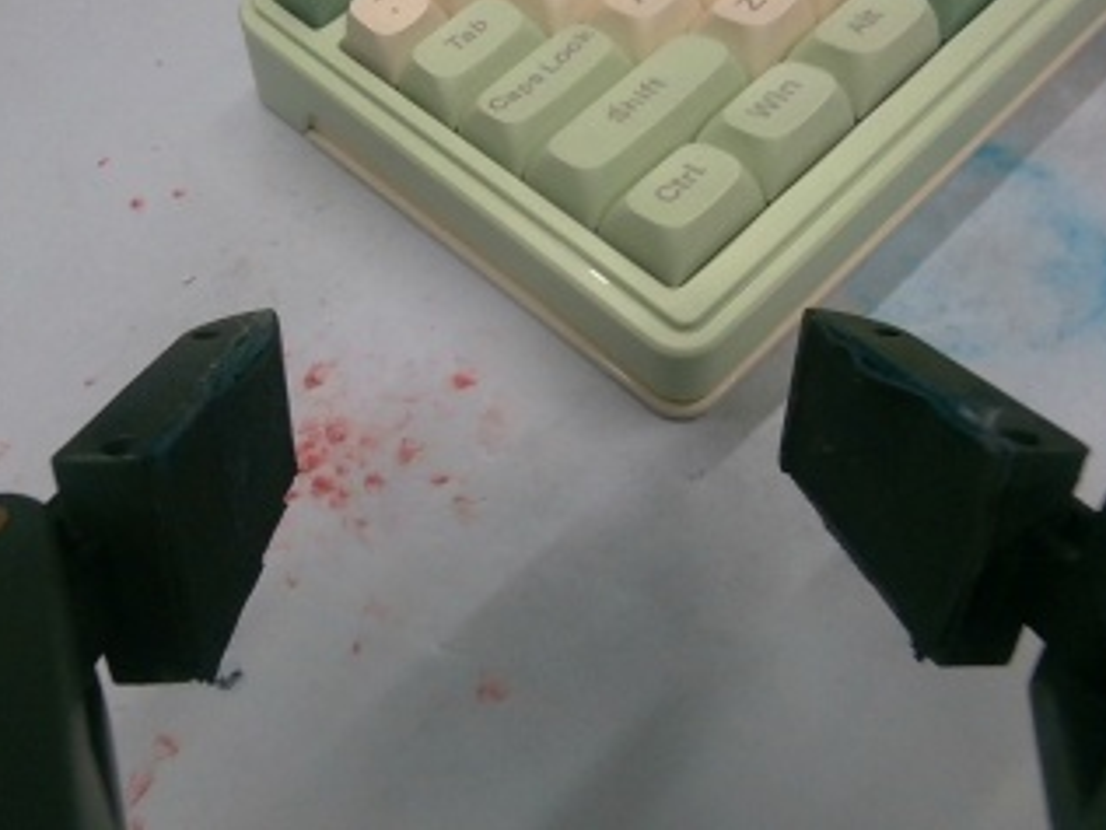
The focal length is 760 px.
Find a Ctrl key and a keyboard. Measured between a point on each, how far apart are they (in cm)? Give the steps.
Ctrl key: pixel (687, 208), depth: about 12.0 cm
Keyboard: pixel (663, 148), depth: about 13.0 cm
Difference in the image plane: about 1.3 cm
Depth difference = 13.0 - 12.0 = 1.0 cm
Total distance = sqrt(difference in the image plane^2 + depth difference^2) = sqrt(1.3^2 + 1.0^2) = 1.6 cm
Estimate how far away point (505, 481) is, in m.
0.138
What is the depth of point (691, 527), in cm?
12.7
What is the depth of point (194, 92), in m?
0.214
